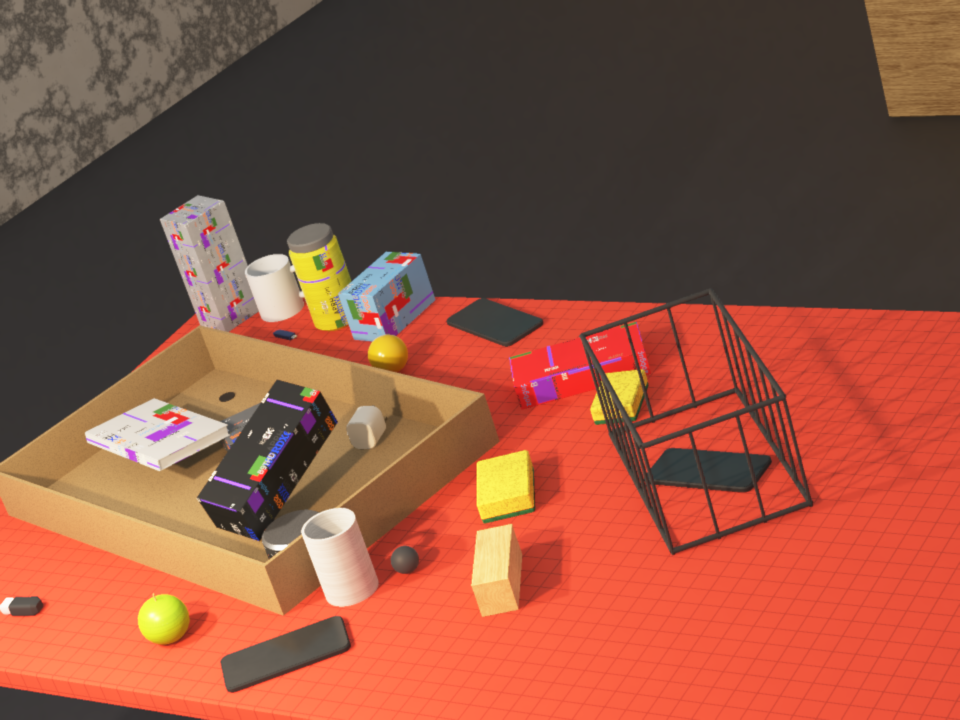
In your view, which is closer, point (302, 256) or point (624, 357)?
point (624, 357)

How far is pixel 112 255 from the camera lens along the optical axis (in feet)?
18.439

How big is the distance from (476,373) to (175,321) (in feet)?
6.647

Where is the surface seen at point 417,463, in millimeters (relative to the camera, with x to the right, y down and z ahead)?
(-79, 131, 3013)

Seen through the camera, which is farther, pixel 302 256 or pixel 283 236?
pixel 283 236

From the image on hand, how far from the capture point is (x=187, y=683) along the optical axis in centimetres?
282.5

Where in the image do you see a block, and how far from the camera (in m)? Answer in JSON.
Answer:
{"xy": [497, 570], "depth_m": 2.763}

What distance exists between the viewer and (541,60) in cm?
593.5

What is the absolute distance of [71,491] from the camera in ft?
10.880

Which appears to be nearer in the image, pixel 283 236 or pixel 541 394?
pixel 541 394

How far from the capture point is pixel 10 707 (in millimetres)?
4046

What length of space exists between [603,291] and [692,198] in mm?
383

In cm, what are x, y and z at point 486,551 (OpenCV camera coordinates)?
(0.8, 22.6, 280.4)

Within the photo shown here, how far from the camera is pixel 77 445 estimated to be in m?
3.370

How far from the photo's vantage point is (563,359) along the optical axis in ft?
10.433

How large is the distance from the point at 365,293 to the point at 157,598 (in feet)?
2.265

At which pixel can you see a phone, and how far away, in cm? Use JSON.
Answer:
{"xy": [284, 654], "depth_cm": 280.6}

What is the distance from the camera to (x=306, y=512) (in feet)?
9.897

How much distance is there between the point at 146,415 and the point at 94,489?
4.98 inches
